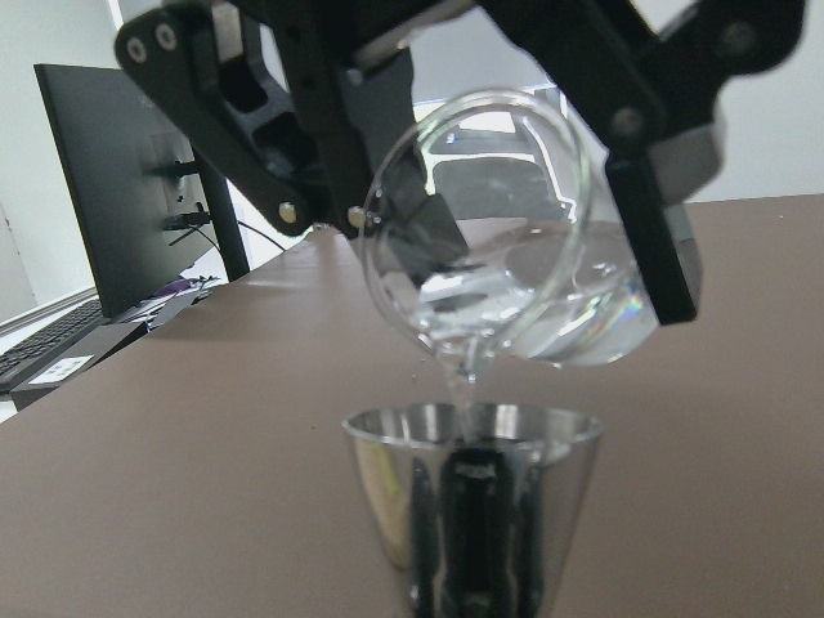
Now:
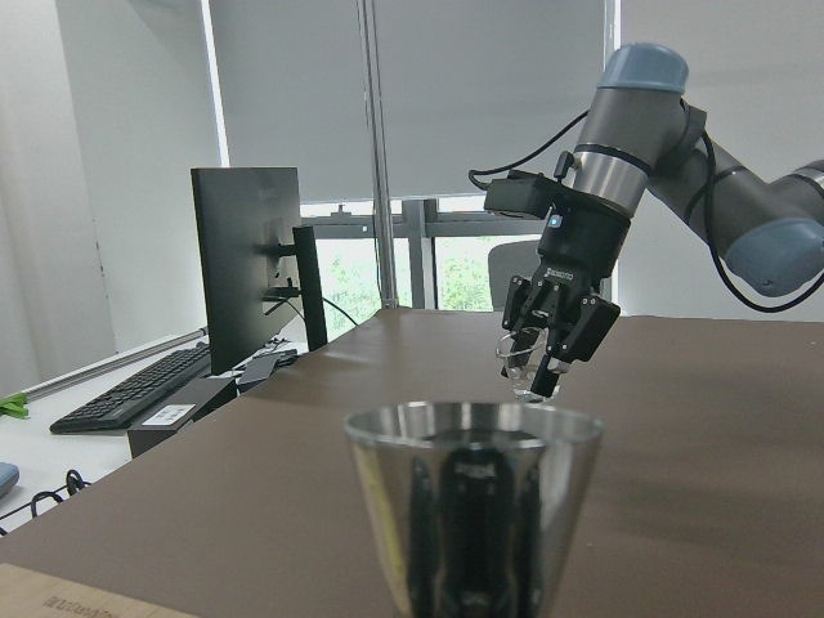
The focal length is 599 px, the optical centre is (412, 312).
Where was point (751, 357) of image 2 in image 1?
[716, 239]
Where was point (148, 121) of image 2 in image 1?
[37, 50]
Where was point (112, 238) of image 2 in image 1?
[14, 187]
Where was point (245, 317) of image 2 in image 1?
[142, 249]
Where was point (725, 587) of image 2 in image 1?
[715, 502]
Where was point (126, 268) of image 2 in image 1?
[36, 219]
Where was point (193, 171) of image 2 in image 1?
[38, 69]
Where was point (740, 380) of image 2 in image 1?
[707, 263]
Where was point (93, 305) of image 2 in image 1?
[4, 264]
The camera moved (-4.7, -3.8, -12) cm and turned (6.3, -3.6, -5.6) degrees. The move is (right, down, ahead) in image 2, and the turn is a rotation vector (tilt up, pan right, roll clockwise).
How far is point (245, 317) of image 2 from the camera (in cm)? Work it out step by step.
Same point in image 1: (142, 249)
Lens distortion: small
Corrected for the turn = (142, 249) rotated by (-6.3, 3.6, 5.6) degrees = (192, 292)
Shift in x = 192 - 245 = -53 px
Pixels from centre = 192 - 412 = -220 px
Depth = (focal length · move right - pixels from centre · move ahead) / shift = (599 · (-4.7) - (-220) · (-12)) / (-53) = (-2815.3 - 2640) / (-53) = -5455.3 / (-53) = 102.9 cm
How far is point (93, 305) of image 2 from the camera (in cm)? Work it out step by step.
Same point in image 1: (4, 264)
Lens distortion: small
Corrected for the turn = (4, 264) rotated by (-6.3, 3.6, 5.6) degrees = (62, 294)
Shift in x = 62 - 93 = -31 px
Pixels from centre = 62 - 412 = -350 px
Depth = (focal length · move right - pixels from centre · move ahead) / shift = (599 · (-4.7) - (-350) · (-12)) / (-31) = (-2815.3 - 4200) / (-31) = -7015.3 / (-31) = 226.3 cm
